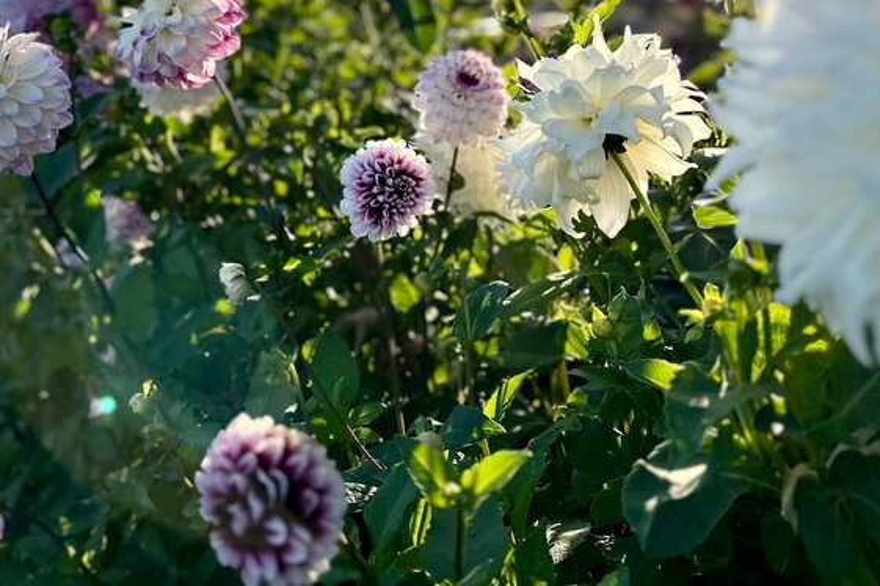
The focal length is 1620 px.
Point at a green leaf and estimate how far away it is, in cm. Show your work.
Position in the image: (683, 497)
Edge pixels: (629, 525), (742, 464)
Apparent size = sqrt((742 - 629)**2 + (525 - 464)**2) = 128 px
Real size ~ 7.5 cm
Depth = focal length * real size / apparent size = 1620 * 7.5 / 128 = 94.9 cm
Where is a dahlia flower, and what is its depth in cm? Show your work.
Position in the image: (600, 129)
Edge pixels: (515, 199), (680, 65)
Apparent size = sqrt((680 - 515)**2 + (199 - 65)**2) = 213 px
Real size ~ 14.1 cm
Depth = focal length * real size / apparent size = 1620 * 14.1 / 213 = 107.2 cm
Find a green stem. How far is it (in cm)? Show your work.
Position in the image: (659, 231)
Edge pixels: (617, 152), (701, 311)
Apparent size = sqrt((701 - 617)**2 + (311 - 152)**2) = 180 px
Real size ~ 11.3 cm
Depth = focal length * real size / apparent size = 1620 * 11.3 / 180 = 101.7 cm
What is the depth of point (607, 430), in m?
1.150
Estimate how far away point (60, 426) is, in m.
1.780
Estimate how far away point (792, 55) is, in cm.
81.6
